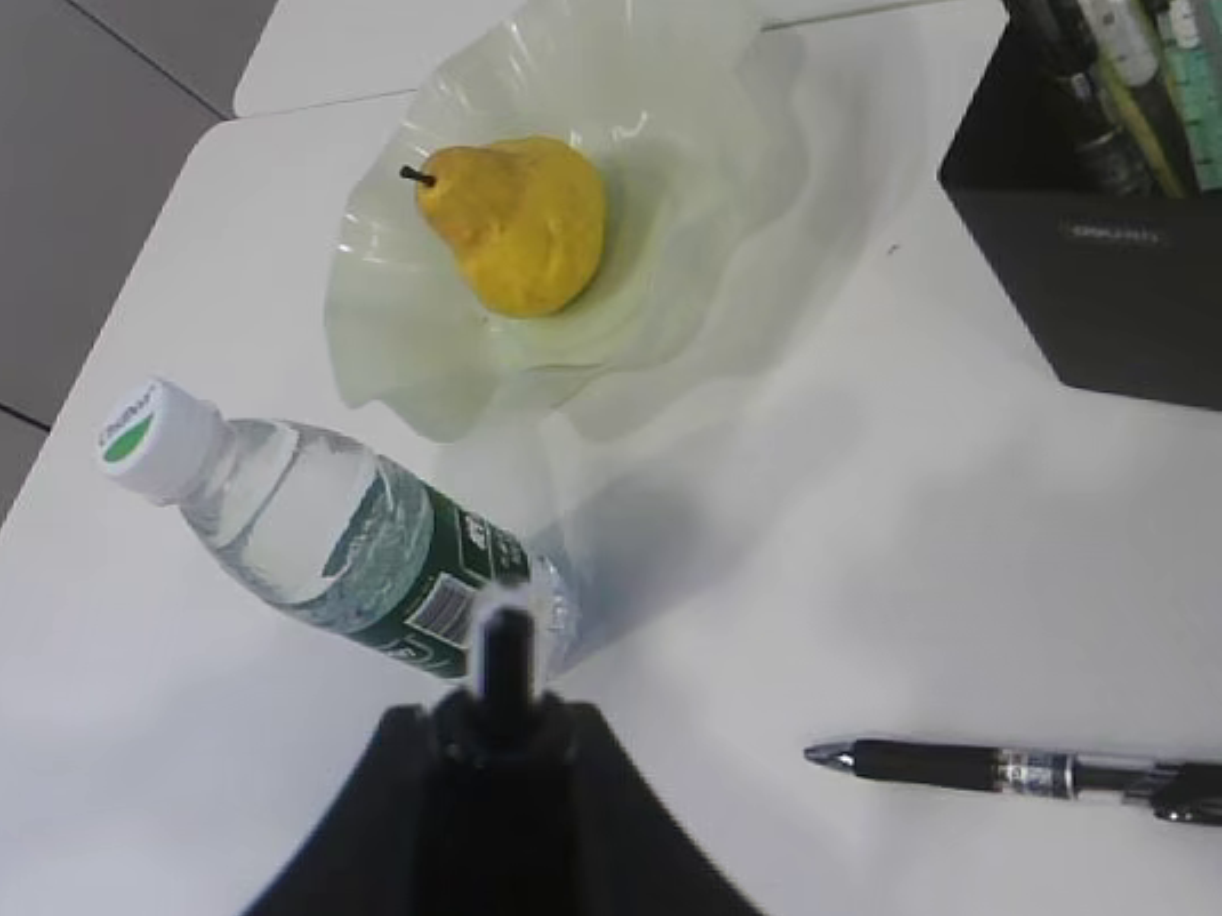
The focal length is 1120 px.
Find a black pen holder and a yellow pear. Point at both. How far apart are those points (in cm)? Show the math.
Black pen holder: at (1097, 250), depth: about 25.4 cm
Yellow pear: at (519, 215), depth: about 44.3 cm
Offset in the image plane: about 13.8 cm
Depth offset = 44.3 - 25.4 = 18.9 cm
Distance = sqrt(offset in the image plane^2 + depth offset^2) = sqrt(13.8^2 + 18.9^2) = 23.4 cm
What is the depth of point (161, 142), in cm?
128.7
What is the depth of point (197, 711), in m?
0.55
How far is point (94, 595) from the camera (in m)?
0.66
